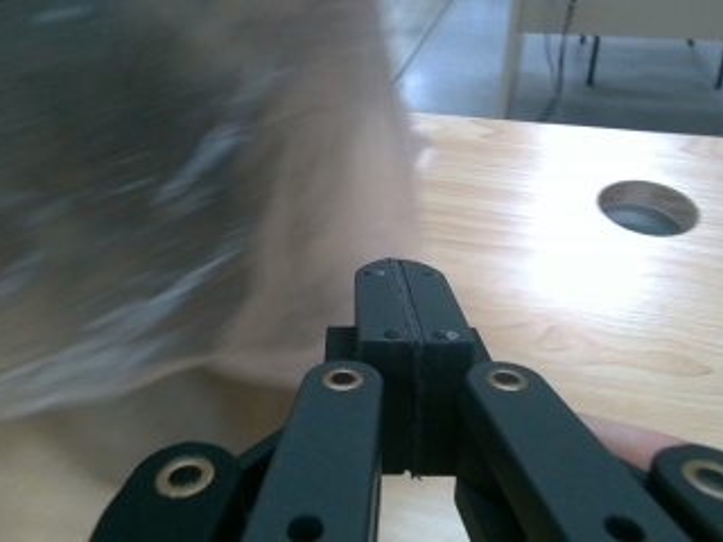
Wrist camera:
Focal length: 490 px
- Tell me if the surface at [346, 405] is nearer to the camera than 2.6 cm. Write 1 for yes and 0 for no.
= 0
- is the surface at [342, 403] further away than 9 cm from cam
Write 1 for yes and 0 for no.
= 0
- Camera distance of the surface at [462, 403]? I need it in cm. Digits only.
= 7.4
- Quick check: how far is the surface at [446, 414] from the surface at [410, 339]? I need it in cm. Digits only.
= 1.4
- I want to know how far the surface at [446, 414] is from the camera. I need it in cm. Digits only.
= 8.1
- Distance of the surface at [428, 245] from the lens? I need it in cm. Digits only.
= 25.7
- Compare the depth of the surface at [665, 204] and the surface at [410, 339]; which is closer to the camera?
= surface at [410, 339]
